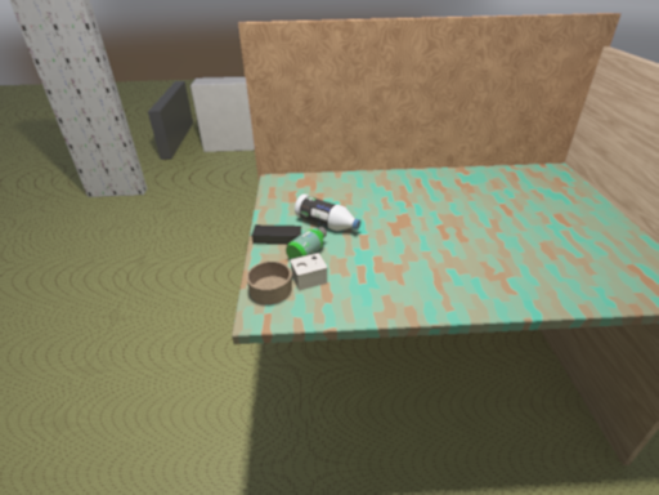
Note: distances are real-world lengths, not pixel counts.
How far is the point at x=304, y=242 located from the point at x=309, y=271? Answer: ~10.6 centimeters
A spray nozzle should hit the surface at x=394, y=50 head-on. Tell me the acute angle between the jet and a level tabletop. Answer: ~0°
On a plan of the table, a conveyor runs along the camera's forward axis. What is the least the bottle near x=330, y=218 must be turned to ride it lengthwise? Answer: ~56°
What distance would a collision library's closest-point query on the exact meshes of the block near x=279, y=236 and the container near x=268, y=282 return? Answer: ~13.1 centimeters
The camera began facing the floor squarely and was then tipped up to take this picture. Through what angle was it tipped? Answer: ~54°
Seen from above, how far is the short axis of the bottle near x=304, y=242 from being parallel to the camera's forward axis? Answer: ~55°
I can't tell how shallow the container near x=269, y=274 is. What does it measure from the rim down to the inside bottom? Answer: ~4.5 centimeters
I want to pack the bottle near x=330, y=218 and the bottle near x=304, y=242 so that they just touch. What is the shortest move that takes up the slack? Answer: ~4.0 centimeters
